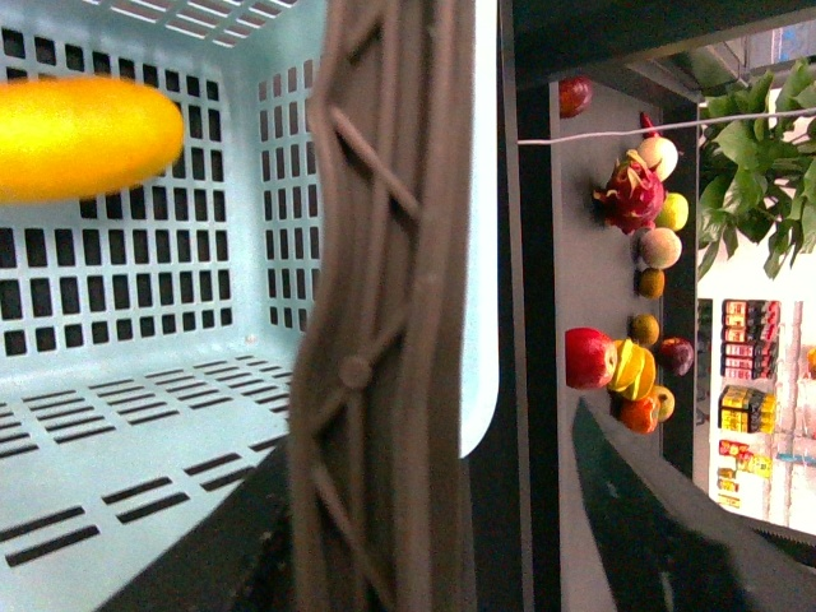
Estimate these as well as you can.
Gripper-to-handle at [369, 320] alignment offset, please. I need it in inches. left: 0.6 inches, then up: 1.3 inches
